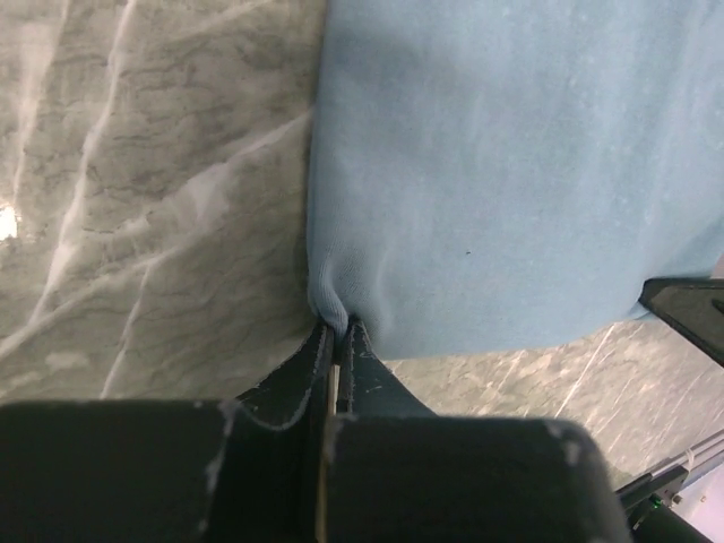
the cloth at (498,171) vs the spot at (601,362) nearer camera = The cloth at (498,171)
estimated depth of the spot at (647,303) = 24.9 cm
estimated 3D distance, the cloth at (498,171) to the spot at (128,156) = 11.5 cm
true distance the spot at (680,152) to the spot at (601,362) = 13.9 cm
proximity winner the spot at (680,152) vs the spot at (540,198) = The spot at (540,198)
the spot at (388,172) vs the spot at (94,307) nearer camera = The spot at (94,307)
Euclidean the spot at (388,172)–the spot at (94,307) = 8.8 cm
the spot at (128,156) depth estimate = 10.2 cm
